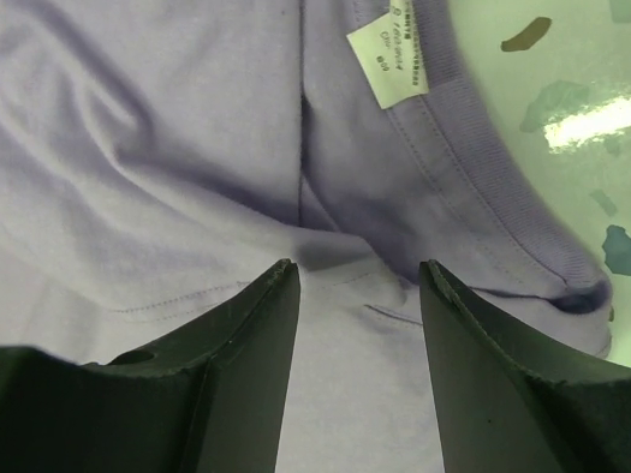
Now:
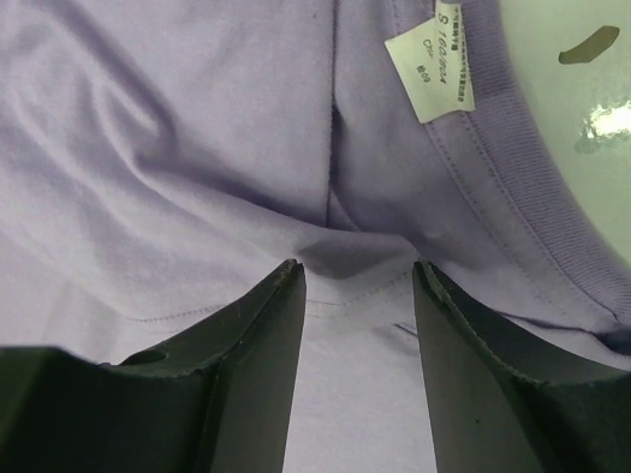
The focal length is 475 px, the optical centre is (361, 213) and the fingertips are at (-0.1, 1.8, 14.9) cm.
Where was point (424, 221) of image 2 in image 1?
[388, 200]
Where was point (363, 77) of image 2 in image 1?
[328, 68]
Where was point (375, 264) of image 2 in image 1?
[344, 247]
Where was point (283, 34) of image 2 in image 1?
[254, 30]
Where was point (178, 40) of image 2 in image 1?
[157, 38]
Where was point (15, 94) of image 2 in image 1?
out of view
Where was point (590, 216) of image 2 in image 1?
[537, 190]
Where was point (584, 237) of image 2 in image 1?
[533, 209]
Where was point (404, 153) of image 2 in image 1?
[367, 136]
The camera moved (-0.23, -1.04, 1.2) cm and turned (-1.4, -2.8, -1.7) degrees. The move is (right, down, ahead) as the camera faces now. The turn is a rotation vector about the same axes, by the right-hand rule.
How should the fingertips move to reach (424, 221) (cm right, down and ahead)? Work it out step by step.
In image 1: (388, 200)
Lens distortion: small
Without the rotation = (388, 200) rotated by (1.4, 2.8, 1.7) degrees = (412, 189)
Parallax in y = 189 − 221 = -32 px
Pixels from centre = 189 − 213 = -24 px
Depth = (focal length × move down − pixels from centre × move ahead) / parallax = (475 × (-1.04) − (-24) × 1.2) / (-32) = (-494 − (-28.8)) / (-32) = -465.2 / (-32) = 14.5 cm
Right of the camera = (x − centre x) × depth / focal length = (424 − 361) × 14.5 / 475 = 1.9 cm
Down from the camera = (y − centre y) × depth / focal length = (221 − 213) × 14.5 / 475 = 0.2 cm
Offset = (right, down, depth) − fingertips = (1.9, 0.2, 14.5) − (-0.1, 1.8, 14.9) = (2.0, -1.6, -0.4) cm
If I closed now, would that point be between the fingertips? maybe
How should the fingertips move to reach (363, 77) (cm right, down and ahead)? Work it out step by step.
In image 1: (328, 68)
Lens distortion: small
Without the rotation = (328, 68) rotated by (1.4, 2.8, 1.7) degrees = (356, 55)
Parallax in y = 55 − 77 = -22 px
Pixels from centre = 55 − 213 = -158 px
Depth = (focal length × move down − pixels from centre × move ahead) / parallax = (475 × (-1.04) − (-158) × 1.2) / (-22) = (-494 − (-189.6)) / (-22) = -304.4 / (-22) = 13.8 cm
Right of the camera = (x − centre x) × depth / focal length = (363 − 361) × 13.8 / 475 = 0.1 cm
Down from the camera = (y − centre y) × depth / focal length = (77 − 213) × 13.8 / 475 = -4.0 cm
Offset = (right, down, depth) − fingertips = (0.1, -4.0, 13.8) − (-0.1, 1.8, 14.9) = (0.2, -5.8, -1.1) cm
If I closed now, would that point be between the fingertips? no
